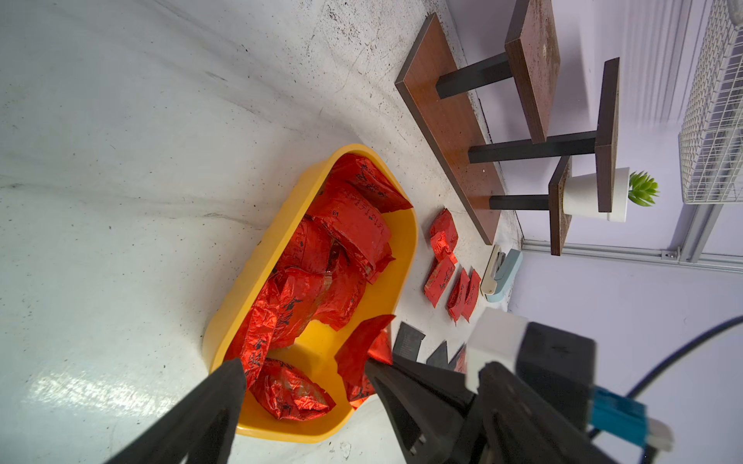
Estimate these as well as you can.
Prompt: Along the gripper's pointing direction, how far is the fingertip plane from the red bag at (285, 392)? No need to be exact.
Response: 8 cm

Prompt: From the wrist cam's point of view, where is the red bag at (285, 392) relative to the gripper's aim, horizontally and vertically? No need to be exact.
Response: 7 cm left and 13 cm down

